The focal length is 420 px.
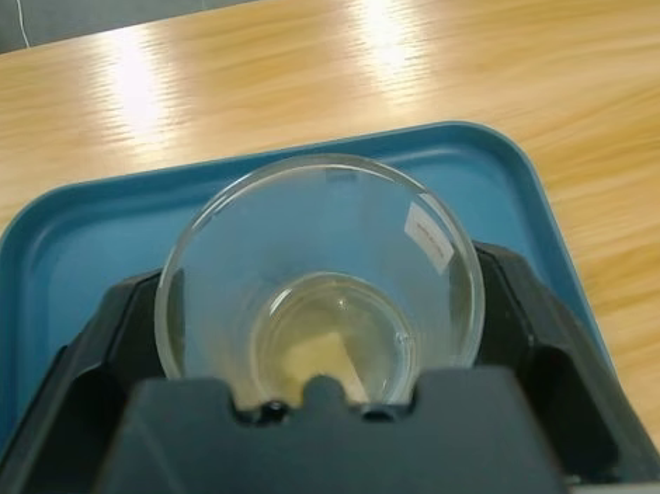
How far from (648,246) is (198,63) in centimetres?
23.9

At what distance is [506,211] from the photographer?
198 millimetres

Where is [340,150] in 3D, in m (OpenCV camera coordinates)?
(0.005, -0.045, 0.203)

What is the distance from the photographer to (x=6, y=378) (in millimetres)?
157

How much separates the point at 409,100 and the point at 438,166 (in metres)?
0.043

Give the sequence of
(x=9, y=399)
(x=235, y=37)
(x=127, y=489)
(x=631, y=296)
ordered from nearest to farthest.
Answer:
(x=127, y=489)
(x=9, y=399)
(x=631, y=296)
(x=235, y=37)

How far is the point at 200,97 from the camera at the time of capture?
22.3 centimetres

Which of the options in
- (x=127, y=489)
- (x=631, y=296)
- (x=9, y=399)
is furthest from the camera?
(x=631, y=296)

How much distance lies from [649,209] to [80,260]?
265mm

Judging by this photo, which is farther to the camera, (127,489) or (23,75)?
(23,75)

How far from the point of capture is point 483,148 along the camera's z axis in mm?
206

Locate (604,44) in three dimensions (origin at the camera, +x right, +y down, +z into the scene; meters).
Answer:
(0.149, -0.110, 0.244)

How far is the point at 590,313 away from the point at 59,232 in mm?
233

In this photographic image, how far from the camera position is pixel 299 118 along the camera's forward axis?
22.0cm

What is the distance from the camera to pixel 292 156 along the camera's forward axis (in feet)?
0.661

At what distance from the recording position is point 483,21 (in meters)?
0.248

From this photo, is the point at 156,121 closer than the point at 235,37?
Yes

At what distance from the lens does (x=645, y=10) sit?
0.836 feet

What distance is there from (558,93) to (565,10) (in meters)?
0.060

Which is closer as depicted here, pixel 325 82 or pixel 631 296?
pixel 631 296

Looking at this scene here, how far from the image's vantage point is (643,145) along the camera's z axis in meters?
0.218

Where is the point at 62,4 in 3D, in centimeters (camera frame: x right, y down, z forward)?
(-84.4, -76.2, 135.4)

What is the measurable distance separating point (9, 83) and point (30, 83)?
0.039ft
